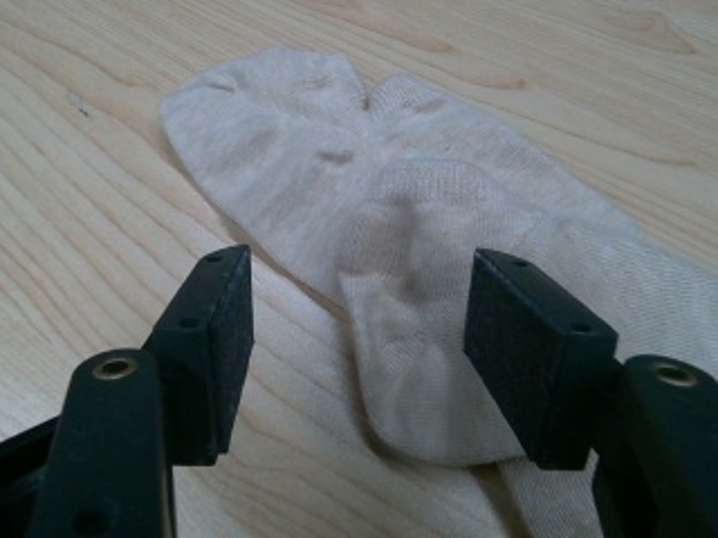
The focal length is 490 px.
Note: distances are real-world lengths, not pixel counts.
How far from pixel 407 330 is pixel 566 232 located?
45 mm

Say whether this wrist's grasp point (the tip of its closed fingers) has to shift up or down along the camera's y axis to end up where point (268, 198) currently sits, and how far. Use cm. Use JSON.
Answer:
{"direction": "up", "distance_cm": 2.9}

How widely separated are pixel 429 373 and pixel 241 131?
0.10 meters

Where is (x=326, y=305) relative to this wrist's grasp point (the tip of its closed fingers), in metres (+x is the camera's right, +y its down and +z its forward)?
(-0.009, 0.004, 0.030)

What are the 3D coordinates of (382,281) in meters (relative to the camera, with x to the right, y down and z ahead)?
(0.006, 0.003, 0.132)

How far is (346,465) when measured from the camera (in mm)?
123

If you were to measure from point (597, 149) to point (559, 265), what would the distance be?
8.6cm

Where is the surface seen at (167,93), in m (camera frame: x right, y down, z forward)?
(-0.073, -0.067, 0.180)

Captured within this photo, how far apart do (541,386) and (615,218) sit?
0.357 ft

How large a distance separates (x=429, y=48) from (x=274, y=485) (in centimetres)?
17.3

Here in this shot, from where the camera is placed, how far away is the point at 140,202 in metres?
0.15

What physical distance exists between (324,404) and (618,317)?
0.07m

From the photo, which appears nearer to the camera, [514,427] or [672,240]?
[514,427]

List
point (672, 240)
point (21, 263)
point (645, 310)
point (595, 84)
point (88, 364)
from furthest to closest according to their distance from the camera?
point (595, 84) > point (672, 240) > point (21, 263) > point (645, 310) > point (88, 364)

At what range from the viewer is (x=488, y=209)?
0.406 ft

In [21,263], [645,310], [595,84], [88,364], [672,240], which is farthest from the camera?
[595,84]

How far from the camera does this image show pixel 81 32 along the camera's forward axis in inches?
7.63

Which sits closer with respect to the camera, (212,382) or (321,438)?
(212,382)

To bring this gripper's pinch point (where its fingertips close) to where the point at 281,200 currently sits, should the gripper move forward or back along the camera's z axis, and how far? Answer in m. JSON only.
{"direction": "forward", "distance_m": 0.038}

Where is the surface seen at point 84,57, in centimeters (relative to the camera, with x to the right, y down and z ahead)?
(-11.0, -8.5, 18.7)

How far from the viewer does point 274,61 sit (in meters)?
0.17

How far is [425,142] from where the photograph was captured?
0.535 feet

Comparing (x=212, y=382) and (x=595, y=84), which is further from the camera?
(x=595, y=84)

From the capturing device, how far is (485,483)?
12.3 centimetres

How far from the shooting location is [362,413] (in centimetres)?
12.9

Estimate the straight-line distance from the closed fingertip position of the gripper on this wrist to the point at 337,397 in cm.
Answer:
3.4

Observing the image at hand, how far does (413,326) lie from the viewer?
5.02 inches
